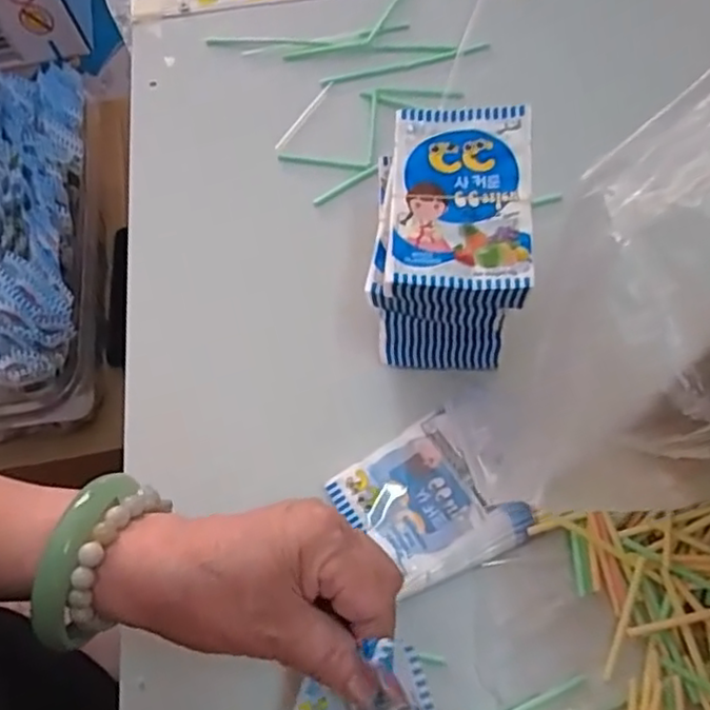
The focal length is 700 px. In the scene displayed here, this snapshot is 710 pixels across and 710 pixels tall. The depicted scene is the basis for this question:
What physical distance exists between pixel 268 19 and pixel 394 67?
0.107m

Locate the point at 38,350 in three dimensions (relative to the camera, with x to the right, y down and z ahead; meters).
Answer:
(-0.233, -0.003, 0.513)

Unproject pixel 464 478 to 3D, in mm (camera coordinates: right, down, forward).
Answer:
(58, 65, 368)

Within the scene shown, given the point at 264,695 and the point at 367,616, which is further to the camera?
the point at 264,695

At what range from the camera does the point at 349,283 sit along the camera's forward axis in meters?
0.443

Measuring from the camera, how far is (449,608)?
356 mm

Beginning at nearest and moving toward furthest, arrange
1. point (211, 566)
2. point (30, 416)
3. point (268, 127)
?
point (211, 566) < point (268, 127) < point (30, 416)

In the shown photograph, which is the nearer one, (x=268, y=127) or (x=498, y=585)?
(x=498, y=585)

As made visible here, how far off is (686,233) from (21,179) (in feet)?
1.765

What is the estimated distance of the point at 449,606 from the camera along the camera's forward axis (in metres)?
0.356

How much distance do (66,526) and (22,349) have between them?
0.259 m

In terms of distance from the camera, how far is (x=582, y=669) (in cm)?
34.0

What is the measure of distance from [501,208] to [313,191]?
158 millimetres

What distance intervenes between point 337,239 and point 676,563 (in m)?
0.268

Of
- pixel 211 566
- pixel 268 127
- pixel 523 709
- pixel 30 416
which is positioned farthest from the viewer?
pixel 30 416

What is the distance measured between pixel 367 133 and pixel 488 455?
26.3 centimetres

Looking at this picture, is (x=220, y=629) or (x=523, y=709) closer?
(x=220, y=629)

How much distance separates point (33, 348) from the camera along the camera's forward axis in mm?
509

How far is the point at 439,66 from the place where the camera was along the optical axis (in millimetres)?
489

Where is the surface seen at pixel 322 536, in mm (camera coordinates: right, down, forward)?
(-13, 75, 288)

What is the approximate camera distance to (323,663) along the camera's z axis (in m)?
0.288

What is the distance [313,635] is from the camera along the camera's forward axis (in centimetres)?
28.7

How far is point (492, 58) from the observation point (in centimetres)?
50.0
